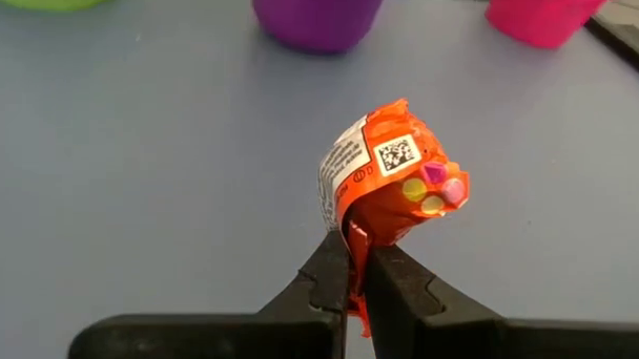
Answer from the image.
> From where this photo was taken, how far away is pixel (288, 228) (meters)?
About 0.202 meters
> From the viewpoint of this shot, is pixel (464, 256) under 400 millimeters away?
Yep
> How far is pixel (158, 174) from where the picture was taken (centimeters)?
About 20.9 centimeters
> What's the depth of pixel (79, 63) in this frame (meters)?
About 0.257 meters
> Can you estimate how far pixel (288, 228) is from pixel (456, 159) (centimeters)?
About 14.9 centimeters
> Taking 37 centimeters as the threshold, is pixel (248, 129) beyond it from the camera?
Nope
